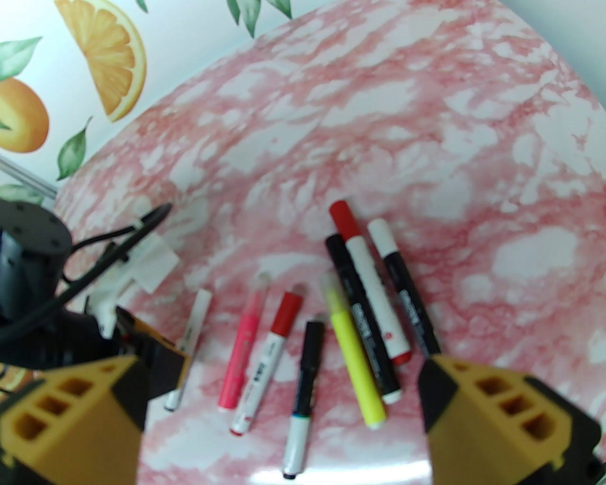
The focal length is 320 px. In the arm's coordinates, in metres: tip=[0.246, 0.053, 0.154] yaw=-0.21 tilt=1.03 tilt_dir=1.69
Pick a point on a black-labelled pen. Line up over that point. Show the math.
Black-labelled pen: pixel (384, 371)
Spot straight below the gripper: (380, 374)
Error right in the picture ~ 0.004 m
Error up in the picture ~ 0.002 m
Picture right, in the arm's axes = (cos(yaw), sin(yaw)) = (cos(-0.21), sin(-0.21)) = (0.978, -0.208)
Picture up, in the arm's axes = (-sin(yaw), cos(yaw)) = (0.208, 0.978)
Move = error right * picture right + error up * picture up = 0.004 * (0.978, -0.208) + 0.002 * (0.208, 0.978) = (0.004, 0.001) m
Goal = tip + move = (0.246, 0.053) + (0.004, 0.001) = (0.250, 0.054) m
Length of the move = sqrt(0.004**2 + 0.001**2) = 0.004 m
Lined up before moving (within 0.02 m)? 0.004 < 0.02, so yes
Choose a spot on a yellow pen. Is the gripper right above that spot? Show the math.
Yellow pen: pixel (358, 367)
Spot straight below the gripper: (380, 374)
Error right in the picture ~ -0.016 m
Error up in the picture ~ 0.007 m
Picture right, in the arm's axes = (cos(yaw), sin(yaw)) = (cos(-0.21), sin(-0.21)) = (0.978, -0.208)
Picture up, in the arm's axes = (-sin(yaw), cos(yaw)) = (0.208, 0.978)
Move = error right * picture right + error up * picture up = -0.016 * (0.978, -0.208) + 0.007 * (0.208, 0.978) = (-0.014, 0.010) m
Goal = tip + move = (0.246, 0.053) + (-0.014, 0.010) = (0.232, 0.063) m
Length of the move = sqrt((-0.014)**2 + 0.010**2) = 0.017 m
Lined up (within 0.02 m)? 0.017 < 0.02, so yes
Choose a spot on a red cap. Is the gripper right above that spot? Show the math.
Red cap: pixel (342, 214)
Spot straight below the gripper: (380, 374)
Error right in the picture ~ -0.019 m
Error up in the picture ~ 0.132 m
Picture right, in the arm's axes = (cos(yaw), sin(yaw)) = (cos(-0.21), sin(-0.21)) = (0.978, -0.208)
Picture up, in the arm's axes = (-sin(yaw), cos(yaw)) = (0.208, 0.978)
Move = error right * picture right + error up * picture up = -0.019 * (0.978, -0.208) + 0.132 * (0.208, 0.978) = (0.009, 0.133) m
Goal = tip + move = (0.246, 0.053) + (0.009, 0.133) = (0.255, 0.186) m
Length of the move = sqrt(0.009**2 + 0.133**2) = 0.133 m
Lined up (within 0.02 m)? 0.133 >= 0.02, so no
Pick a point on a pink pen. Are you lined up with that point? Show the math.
Pink pen: pixel (251, 315)
Spot straight below the gripper: (380, 374)
Error right in the picture ~ -0.112 m
Error up in the picture ~ 0.058 m
Picture right, in the arm's axes = (cos(yaw), sin(yaw)) = (cos(-0.21), sin(-0.21)) = (0.978, -0.208)
Picture up, in the arm's axes = (-sin(yaw), cos(yaw)) = (0.208, 0.978)
Move = error right * picture right + error up * picture up = -0.112 * (0.978, -0.208) + 0.058 * (0.208, 0.978) = (-0.097, 0.080) m
Goal = tip + move = (0.246, 0.053) + (-0.097, 0.080) = (0.149, 0.133) m
Length of the move = sqrt((-0.097)**2 + 0.080**2) = 0.126 m
Lined up (within 0.02 m)? 0.126 >= 0.02, so no
